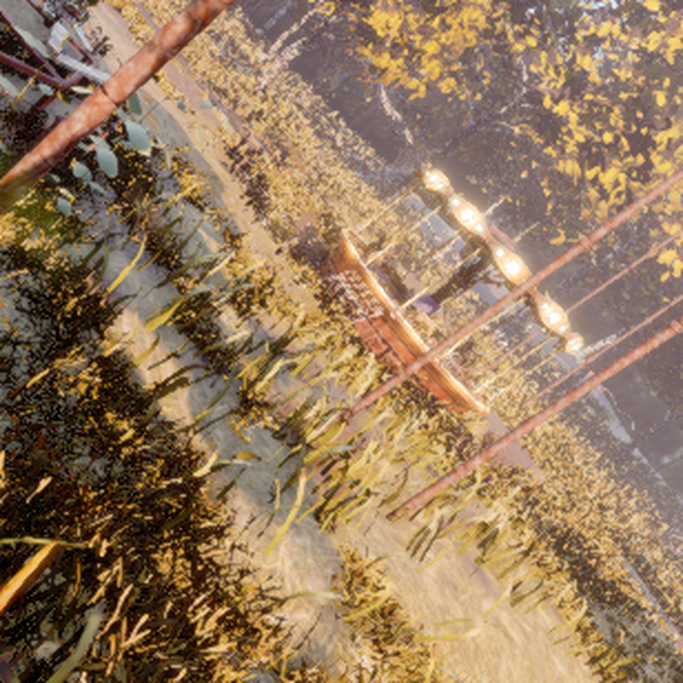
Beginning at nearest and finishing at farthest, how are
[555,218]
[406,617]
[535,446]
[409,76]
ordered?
[406,617] < [535,446] < [409,76] < [555,218]

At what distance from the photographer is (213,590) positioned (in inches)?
315

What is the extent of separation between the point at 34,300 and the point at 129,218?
453 cm

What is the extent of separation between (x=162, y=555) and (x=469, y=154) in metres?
74.3

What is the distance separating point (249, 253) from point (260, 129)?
1029 inches

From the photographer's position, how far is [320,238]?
1071 inches

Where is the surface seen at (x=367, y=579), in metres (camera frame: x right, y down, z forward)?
(0.22, 3.00, 10.14)

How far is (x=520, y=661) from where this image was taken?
13.0m

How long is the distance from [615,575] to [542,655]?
1217 centimetres

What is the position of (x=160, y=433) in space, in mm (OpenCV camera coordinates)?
(-2215, 1064, 8590)

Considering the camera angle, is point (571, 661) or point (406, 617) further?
point (571, 661)

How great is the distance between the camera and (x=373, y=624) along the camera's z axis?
9787 millimetres

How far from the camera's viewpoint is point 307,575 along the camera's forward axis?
9450 millimetres

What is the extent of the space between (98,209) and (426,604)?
7673mm

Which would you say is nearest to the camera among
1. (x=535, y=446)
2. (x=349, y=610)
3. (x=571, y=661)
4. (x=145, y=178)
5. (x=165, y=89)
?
(x=349, y=610)

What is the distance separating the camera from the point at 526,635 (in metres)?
14.1

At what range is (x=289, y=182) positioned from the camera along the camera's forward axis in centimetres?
2897

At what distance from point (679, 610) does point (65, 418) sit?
102ft

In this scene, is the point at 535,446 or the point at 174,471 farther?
the point at 535,446

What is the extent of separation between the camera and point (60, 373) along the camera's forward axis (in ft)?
24.2

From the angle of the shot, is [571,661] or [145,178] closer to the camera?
[145,178]

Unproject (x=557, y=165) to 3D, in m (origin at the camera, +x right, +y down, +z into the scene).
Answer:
(15.17, -13.06, 52.90)

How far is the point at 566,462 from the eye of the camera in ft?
117
